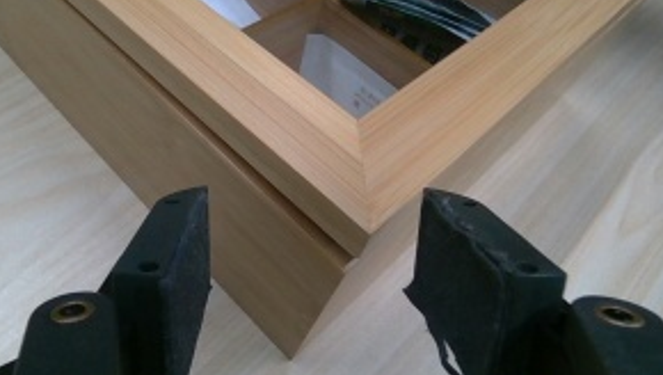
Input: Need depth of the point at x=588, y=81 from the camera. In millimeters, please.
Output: 322 mm.
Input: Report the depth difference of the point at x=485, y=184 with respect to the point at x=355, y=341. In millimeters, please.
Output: 63 mm.
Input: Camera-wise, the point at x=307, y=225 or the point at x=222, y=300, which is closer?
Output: The point at x=307, y=225.
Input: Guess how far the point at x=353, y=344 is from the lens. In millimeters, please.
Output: 187 mm.
